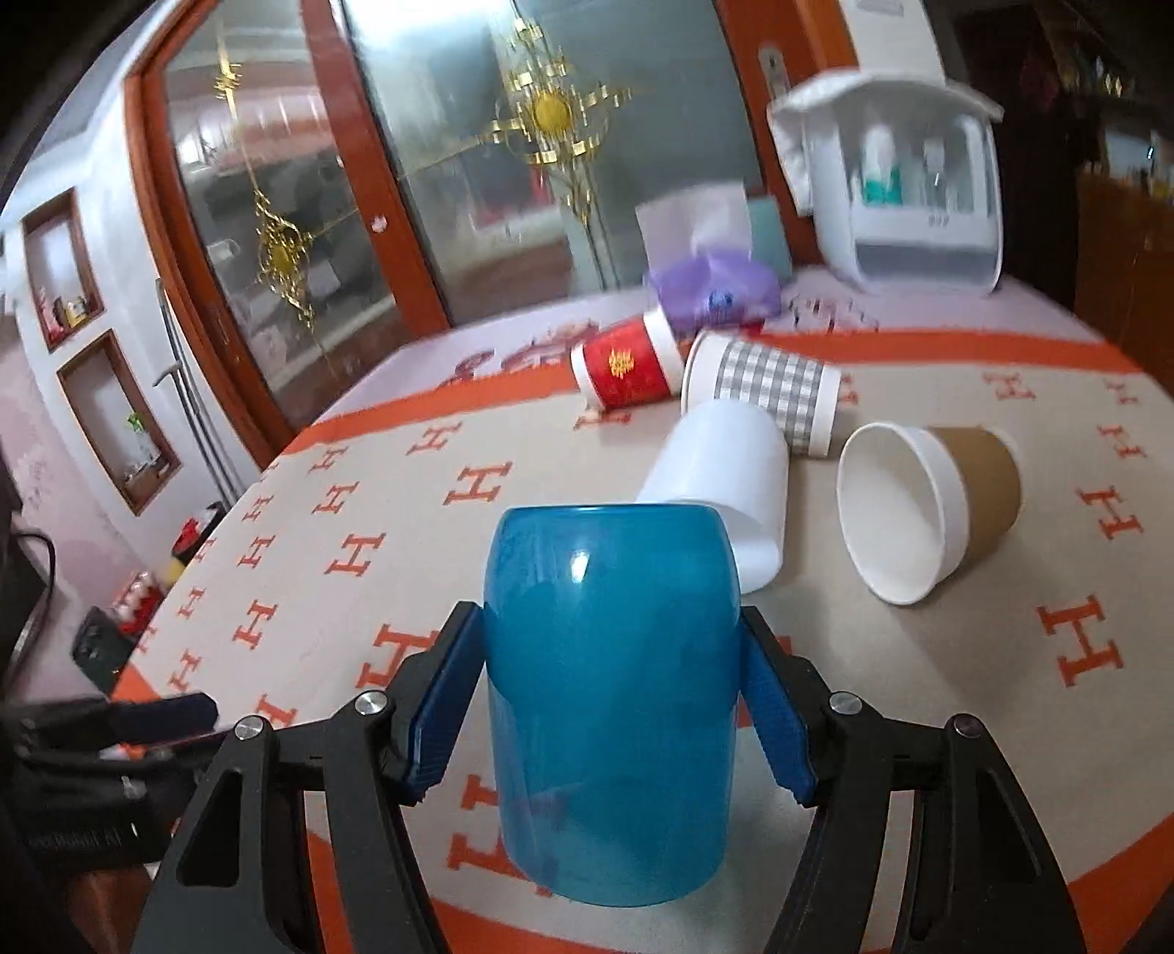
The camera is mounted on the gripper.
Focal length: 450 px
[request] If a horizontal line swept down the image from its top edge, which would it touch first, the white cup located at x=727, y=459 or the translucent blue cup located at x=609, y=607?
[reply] The white cup.
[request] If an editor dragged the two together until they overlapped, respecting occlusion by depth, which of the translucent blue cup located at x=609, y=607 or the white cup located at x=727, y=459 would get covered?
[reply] The white cup.
